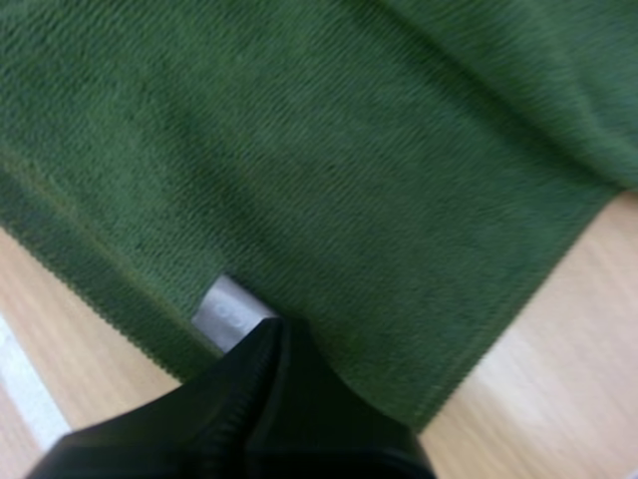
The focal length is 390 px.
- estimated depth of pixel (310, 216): 13 cm.
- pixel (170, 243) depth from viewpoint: 13 cm.
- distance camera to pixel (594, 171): 13 cm.
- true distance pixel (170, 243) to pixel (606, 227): 15 cm.
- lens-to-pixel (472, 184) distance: 13 cm.
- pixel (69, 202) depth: 13 cm.
